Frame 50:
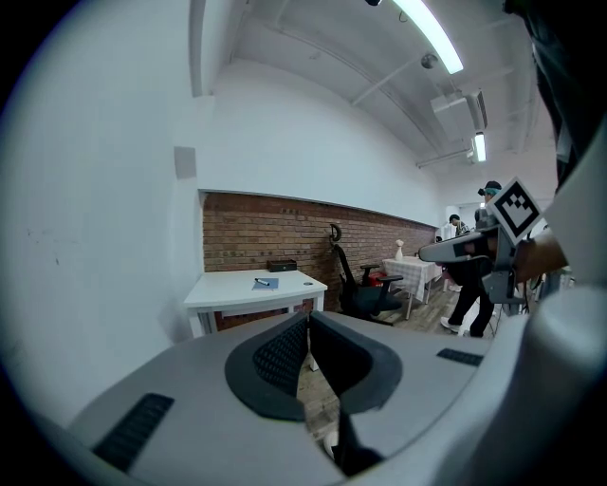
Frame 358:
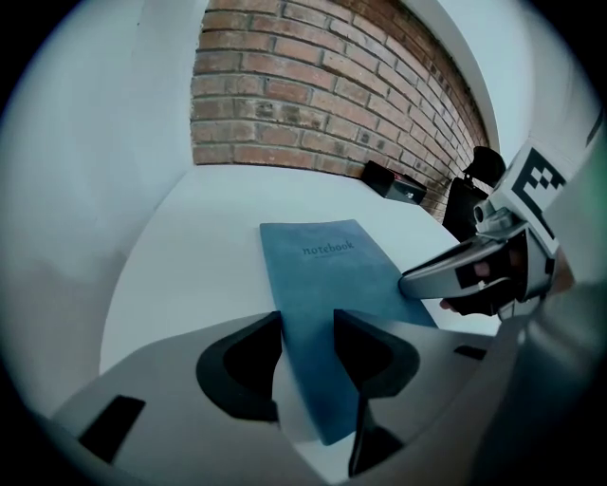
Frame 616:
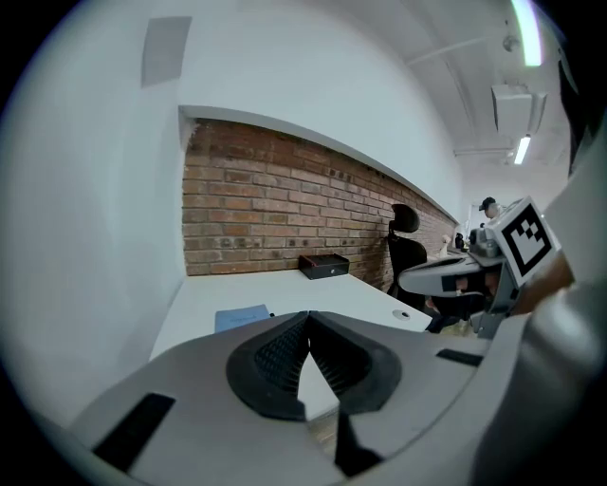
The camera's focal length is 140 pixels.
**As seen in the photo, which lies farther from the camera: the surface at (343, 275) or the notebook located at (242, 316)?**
The surface at (343, 275).

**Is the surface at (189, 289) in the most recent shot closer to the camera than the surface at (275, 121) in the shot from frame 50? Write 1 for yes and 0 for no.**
1

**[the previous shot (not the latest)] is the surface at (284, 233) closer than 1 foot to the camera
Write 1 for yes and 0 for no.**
1

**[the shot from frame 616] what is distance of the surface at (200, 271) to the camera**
1.8 feet.

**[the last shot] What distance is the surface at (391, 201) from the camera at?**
3.6 feet.

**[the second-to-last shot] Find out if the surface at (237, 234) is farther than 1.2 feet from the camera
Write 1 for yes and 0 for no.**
0

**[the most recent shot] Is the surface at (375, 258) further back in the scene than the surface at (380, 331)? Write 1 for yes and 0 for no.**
1

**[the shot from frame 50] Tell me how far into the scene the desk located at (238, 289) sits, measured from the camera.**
2.5 feet.

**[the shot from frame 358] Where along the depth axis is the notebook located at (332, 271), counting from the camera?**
0.5 feet.

